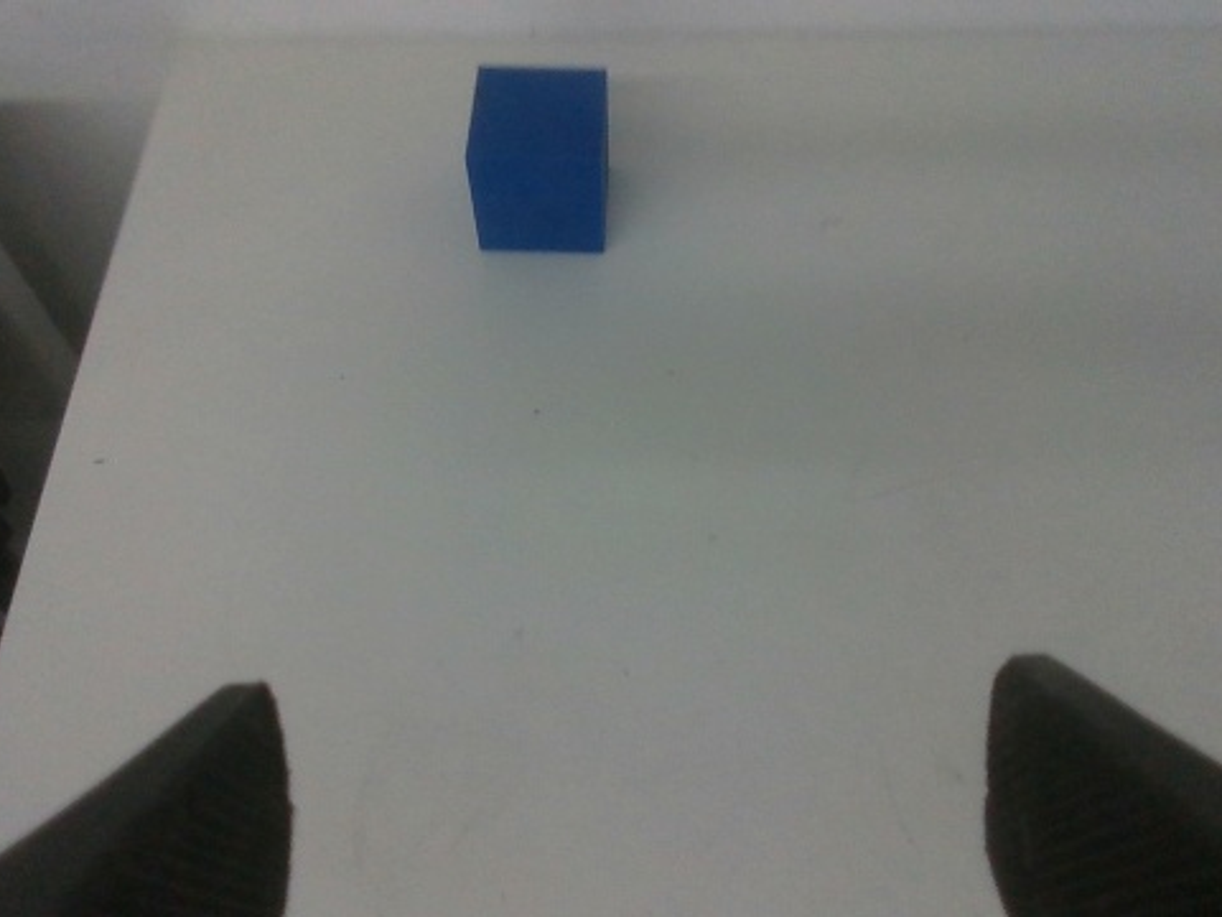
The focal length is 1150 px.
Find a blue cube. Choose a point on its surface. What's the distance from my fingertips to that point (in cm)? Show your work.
Where the fingertips would meet: at (659, 741), depth ≈ 11.9 cm
Blue cube: at (540, 115), depth ≈ 44.3 cm
Forward = object depth − fingertip depth = 44.3 − 11.9 = 32.4 cm
Right of the fingertips ≈ -3.5 cm
Down from the fingertips ≈ -16.2 cm
Straight-line distance = √(forward² + right² + down²) = √(32.4² + (-3.5)² + (-16.2)²) = 36.4 cm
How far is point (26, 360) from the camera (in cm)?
60.5
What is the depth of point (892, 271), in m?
0.468
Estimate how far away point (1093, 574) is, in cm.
39.1
